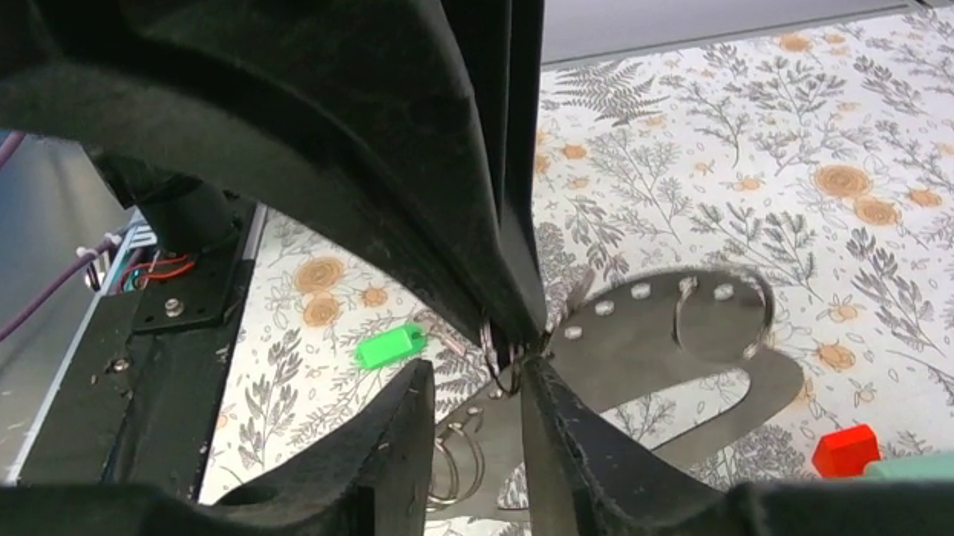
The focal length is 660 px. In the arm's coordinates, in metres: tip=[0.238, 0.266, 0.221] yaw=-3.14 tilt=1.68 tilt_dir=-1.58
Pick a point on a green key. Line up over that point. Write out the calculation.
Green key: at (392, 345)
Going straight down, the gripper lands at: (475, 370)
Offset right in the picture ≈ -0.088 m
Offset up in the picture ≈ 0.197 m
Picture right, in the arm's axes = (cos(yaw), sin(yaw)) = (cos(-3.14), sin(-3.14)) = (-1.000, -0.002)
Picture up, in the arm's axes = (-sin(yaw), cos(yaw)) = (0.002, -1.000)
Move = offset right × picture right + offset up × picture up = -0.088 × (-1.000, -0.002) + 0.197 × (0.002, -1.000) = (0.088, -0.197) m
New position = tip + move = (0.238, 0.266) + (0.088, -0.197) = (0.326, 0.069) m
Length of the move = √(0.088² + (-0.197)²) = 0.216 m
Lined up before the move (within 0.02 m)? 0.216 ≥ 0.02, so no
